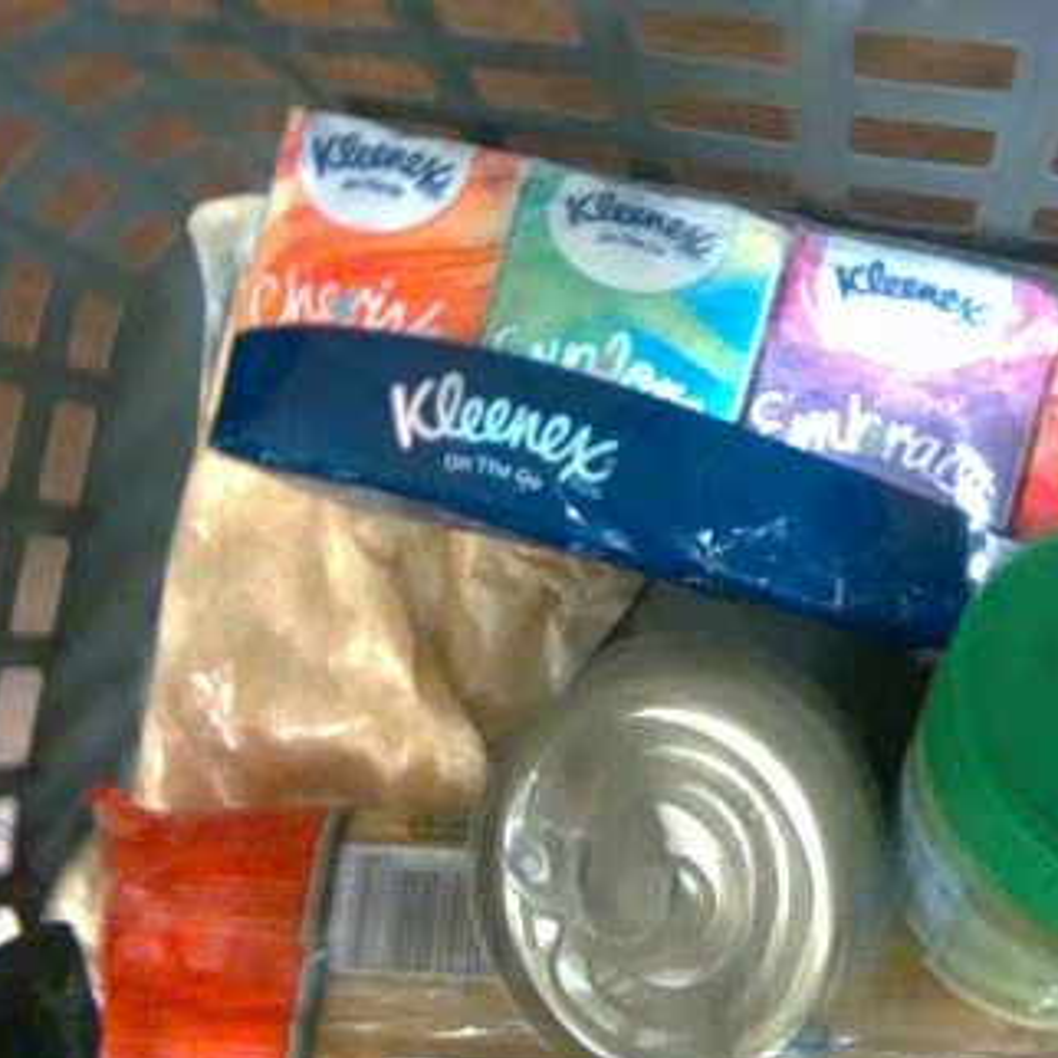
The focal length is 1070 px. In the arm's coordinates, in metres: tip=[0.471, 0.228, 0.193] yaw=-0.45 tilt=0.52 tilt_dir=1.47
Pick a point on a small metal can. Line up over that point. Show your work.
Small metal can: pixel (678, 819)
Where the gripper would land: (736, 819)
Error right in the image ≈ -0.010 m
Error up in the image ≈ 0.000 m
Image right, in the arm's axes = (cos(yaw), sin(yaw)) = (cos(-0.45), sin(-0.45)) = (0.900, -0.435)
Image up, in the arm's axes = (-sin(yaw), cos(yaw)) = (0.435, 0.900)
Move = error right × image right + error up × image up = -0.010 × (0.900, -0.435) + 0.000 × (0.435, 0.900) = (-0.009, 0.004) m
Goal = tip + move = (0.471, 0.228) + (-0.009, 0.004) = (0.462, 0.232) m
Length of the move = √((-0.009)² + 0.004²) = 0.010 m
Already lined up (within 0.02 m)? 0.010 < 0.02, so yes
